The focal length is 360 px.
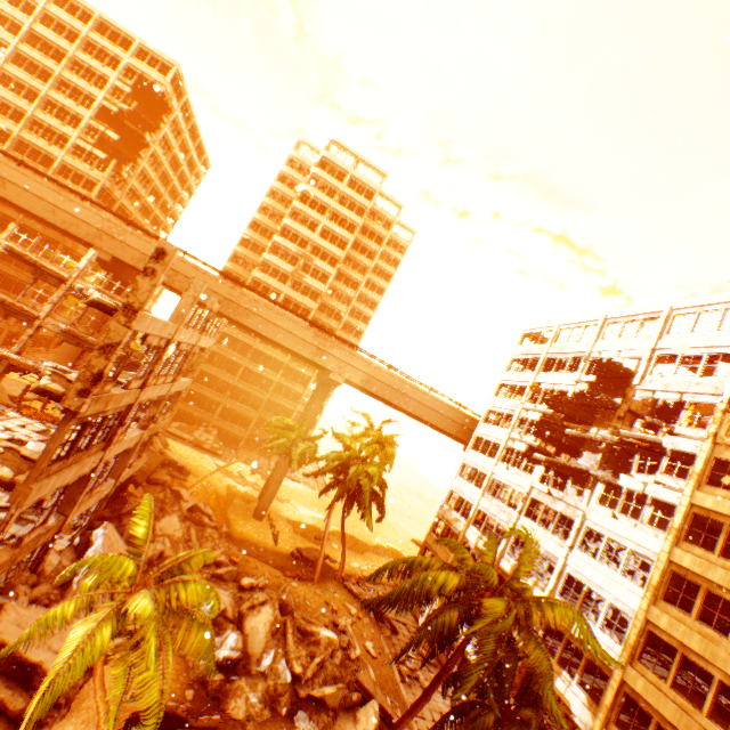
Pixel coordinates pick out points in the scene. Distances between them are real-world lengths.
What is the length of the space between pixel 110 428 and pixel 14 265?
43814 mm

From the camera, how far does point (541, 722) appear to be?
39.7ft

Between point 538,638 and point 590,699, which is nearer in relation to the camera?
point 538,638

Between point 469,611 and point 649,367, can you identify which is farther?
point 649,367

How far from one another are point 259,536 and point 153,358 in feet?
87.1

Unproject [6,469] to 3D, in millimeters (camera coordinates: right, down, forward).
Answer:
(-11080, 3223, 11273)

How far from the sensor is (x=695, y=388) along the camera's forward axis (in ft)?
67.8

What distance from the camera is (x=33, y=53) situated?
43.6 metres

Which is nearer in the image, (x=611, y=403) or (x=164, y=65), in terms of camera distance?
(x=611, y=403)

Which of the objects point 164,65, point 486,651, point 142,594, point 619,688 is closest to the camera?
point 142,594

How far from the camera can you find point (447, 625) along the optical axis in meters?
12.0

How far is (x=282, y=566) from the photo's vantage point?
31609mm

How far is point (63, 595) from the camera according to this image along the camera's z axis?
15.5 meters

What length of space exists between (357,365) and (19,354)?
25.9m

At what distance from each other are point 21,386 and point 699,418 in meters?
54.2

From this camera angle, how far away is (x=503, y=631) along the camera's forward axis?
12.2 meters

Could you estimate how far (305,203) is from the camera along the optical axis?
58.5m

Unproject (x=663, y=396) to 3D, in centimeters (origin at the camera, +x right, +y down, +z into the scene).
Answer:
(1817, 191, 2223)

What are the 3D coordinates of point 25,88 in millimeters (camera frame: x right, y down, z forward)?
(-42882, -34954, 46125)

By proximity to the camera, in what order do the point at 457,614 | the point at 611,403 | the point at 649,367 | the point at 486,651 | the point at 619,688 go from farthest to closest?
the point at 611,403
the point at 649,367
the point at 619,688
the point at 457,614
the point at 486,651

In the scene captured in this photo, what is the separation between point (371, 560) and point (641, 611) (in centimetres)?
3043

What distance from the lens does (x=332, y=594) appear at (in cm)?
2803

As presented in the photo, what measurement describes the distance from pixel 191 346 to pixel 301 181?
4715 centimetres
